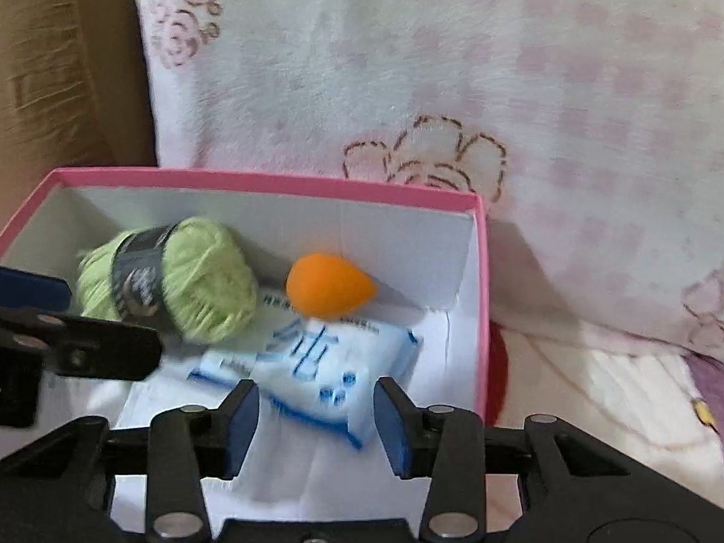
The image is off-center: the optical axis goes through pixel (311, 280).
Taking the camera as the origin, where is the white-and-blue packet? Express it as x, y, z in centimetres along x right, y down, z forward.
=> (0.4, 3.6, 27.4)
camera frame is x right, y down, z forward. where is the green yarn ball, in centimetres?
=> (-6.7, -0.7, 24.7)
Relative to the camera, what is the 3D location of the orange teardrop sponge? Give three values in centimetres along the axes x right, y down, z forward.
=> (0.9, -0.7, 28.2)
